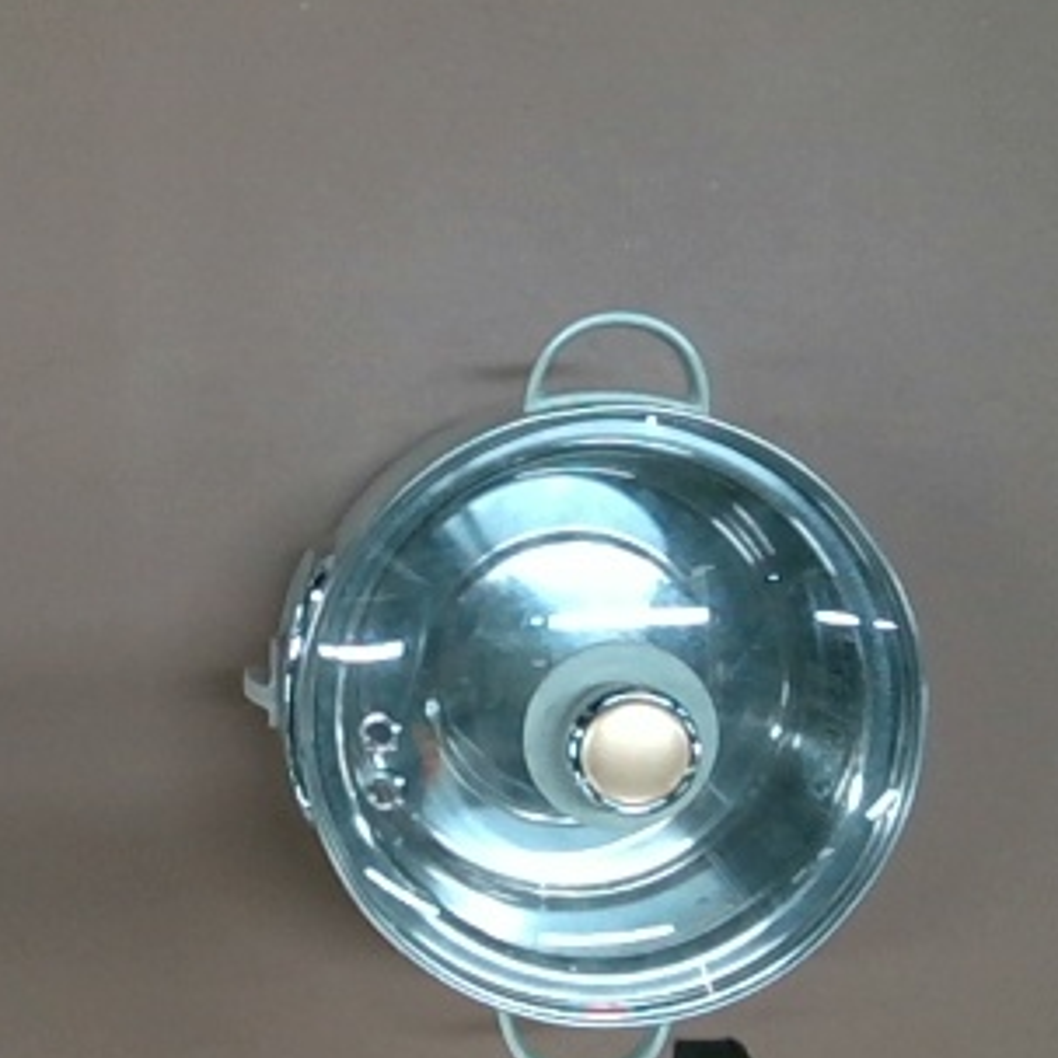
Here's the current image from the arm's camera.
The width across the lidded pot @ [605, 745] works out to 24 centimetres.
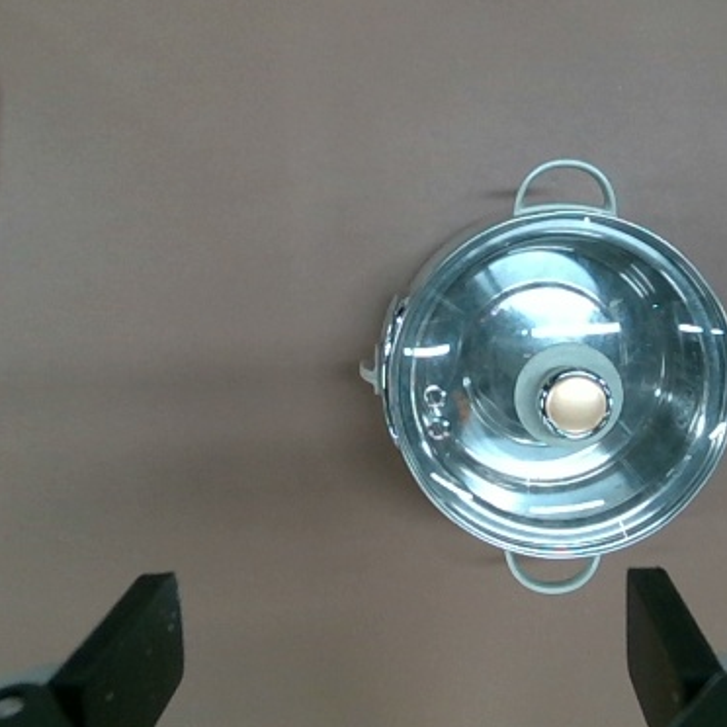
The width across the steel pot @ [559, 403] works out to 24 centimetres.
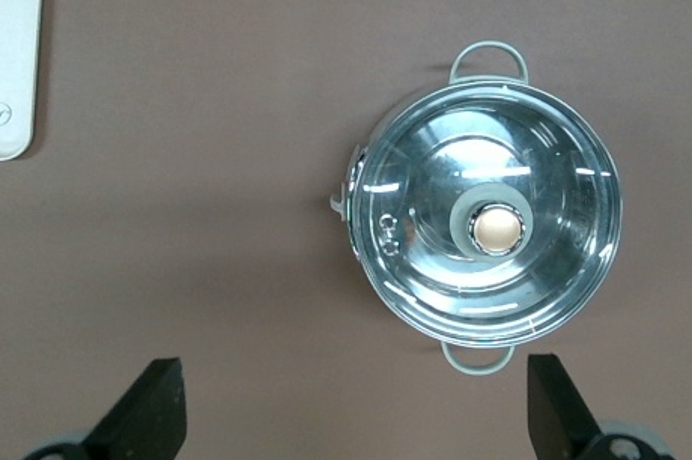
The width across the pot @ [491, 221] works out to 24 centimetres.
